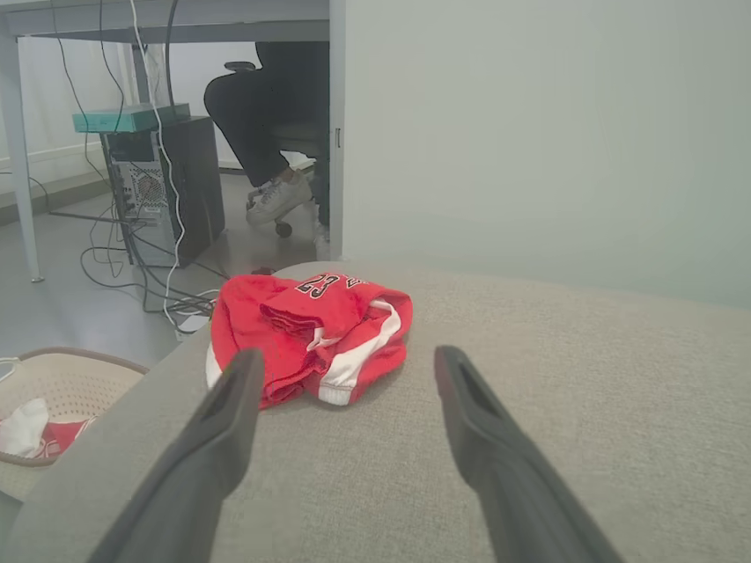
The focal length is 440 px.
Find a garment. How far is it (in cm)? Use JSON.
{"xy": [309, 337], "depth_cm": 34.1}
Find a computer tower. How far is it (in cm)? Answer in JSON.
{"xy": [163, 186], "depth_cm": 136.1}
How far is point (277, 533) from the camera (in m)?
0.249
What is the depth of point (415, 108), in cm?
78.0
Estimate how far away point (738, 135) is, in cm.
65.2
